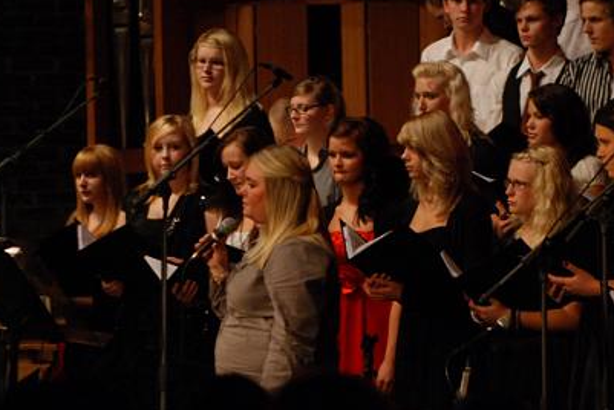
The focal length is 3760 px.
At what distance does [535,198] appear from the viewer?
11.3 metres

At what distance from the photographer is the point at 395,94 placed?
59.8 feet

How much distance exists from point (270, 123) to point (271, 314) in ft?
11.3

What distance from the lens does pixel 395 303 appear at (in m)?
12.1

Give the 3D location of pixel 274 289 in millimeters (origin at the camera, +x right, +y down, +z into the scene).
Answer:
(-92, 242, 10704)

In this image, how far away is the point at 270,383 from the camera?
10.7 metres

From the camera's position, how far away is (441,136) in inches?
467

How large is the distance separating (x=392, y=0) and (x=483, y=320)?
6.81m

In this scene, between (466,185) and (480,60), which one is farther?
(480,60)

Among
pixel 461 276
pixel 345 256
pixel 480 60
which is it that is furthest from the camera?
pixel 480 60

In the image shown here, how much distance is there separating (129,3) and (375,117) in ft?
4.42

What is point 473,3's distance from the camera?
14.4 metres

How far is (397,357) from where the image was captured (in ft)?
39.4

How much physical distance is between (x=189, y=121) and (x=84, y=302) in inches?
29.5

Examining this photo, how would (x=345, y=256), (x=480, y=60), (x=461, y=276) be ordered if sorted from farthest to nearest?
(x=480, y=60), (x=345, y=256), (x=461, y=276)

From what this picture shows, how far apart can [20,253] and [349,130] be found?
49.9 inches

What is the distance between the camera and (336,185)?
13329 mm

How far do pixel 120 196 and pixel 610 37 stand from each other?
5.95 feet

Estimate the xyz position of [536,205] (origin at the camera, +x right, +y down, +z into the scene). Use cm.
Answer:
(69, 0, 1130)

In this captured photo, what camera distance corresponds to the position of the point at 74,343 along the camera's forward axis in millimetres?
12847

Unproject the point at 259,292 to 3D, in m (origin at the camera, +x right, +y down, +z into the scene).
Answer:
(-0.14, 0.26, 10.95)

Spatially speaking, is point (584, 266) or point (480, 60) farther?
point (480, 60)
